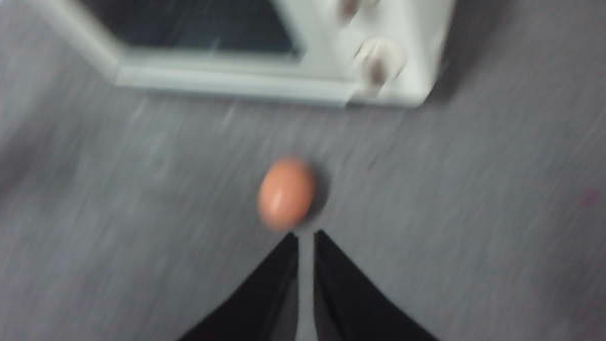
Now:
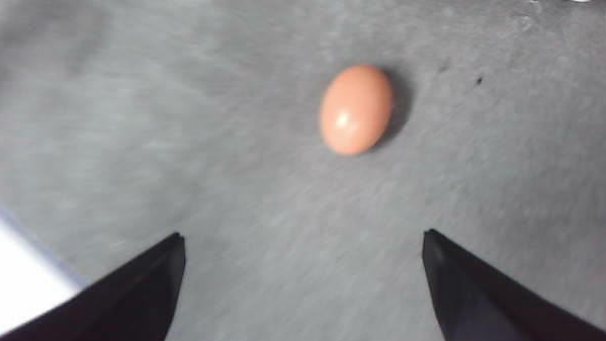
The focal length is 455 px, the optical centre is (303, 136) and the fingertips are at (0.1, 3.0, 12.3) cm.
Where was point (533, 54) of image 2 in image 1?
[405, 140]
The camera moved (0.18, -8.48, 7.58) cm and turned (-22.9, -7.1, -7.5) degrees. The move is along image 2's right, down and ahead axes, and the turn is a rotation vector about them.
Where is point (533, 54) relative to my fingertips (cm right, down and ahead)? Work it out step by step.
In image 1: (405, 140)
Lens distortion: small
With the camera's turn undone = (405, 140) rotated by (22.9, 7.1, 7.5) degrees = (489, -35)
Disparity in y = -35 − 54 = -89 px
Pixels from centre = -35 − 136 = -171 px
Depth = (focal length × move down − pixels from centre × move ahead) / disparity = (455 × (-8.48) − (-171) × 7.58) / (-89) = (-3858.4 − (-1296.18)) / (-89) = -2562.22 / (-89) = 28.8 cm
Right of the camera ≈ 14.4 cm
Down from the camera ≈ -5.2 cm
Offset = (right, down, depth) − fingertips = (14.4, -5.2, 28.8) − (0.1, 3.0, 12.3) = (14.3, -8.2, 16.5) cm
Would closing now pinch that exact spot? no
